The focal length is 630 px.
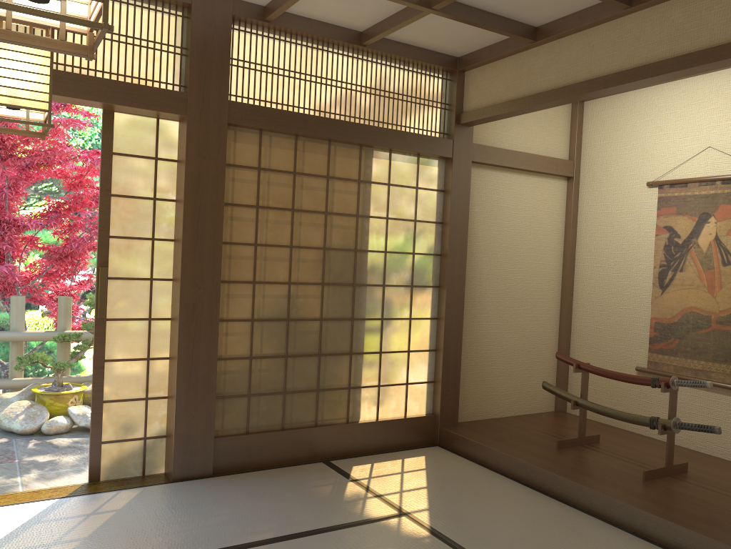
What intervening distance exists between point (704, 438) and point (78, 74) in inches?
188

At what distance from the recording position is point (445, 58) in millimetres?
4799

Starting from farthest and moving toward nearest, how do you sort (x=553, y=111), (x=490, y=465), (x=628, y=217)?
(x=553, y=111) > (x=628, y=217) > (x=490, y=465)

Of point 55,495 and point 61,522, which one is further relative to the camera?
point 55,495

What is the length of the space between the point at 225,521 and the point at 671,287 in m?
3.61

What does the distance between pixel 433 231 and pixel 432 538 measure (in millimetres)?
2386

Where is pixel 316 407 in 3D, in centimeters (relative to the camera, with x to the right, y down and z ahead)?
(-34, 94, 446)

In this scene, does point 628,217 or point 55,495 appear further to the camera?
point 628,217

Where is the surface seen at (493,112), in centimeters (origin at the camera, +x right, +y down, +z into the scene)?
(92, -116, 455)

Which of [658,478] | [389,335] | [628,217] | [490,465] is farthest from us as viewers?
[628,217]

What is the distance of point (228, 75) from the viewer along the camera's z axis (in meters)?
3.93

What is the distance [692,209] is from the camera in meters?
4.69

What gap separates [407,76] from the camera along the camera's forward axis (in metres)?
4.73

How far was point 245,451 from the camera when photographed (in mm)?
4161

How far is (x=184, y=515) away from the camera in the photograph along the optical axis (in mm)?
3385

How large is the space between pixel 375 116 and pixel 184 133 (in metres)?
1.43

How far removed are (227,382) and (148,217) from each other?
116 cm

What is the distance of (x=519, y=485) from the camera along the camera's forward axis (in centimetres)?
409

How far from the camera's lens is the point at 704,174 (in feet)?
15.2

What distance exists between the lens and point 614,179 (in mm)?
5308

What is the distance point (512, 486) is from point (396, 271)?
1.71 m

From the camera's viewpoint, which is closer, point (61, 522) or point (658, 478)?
point (61, 522)

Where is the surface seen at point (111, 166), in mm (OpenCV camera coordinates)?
(-1520, -648, 3793)
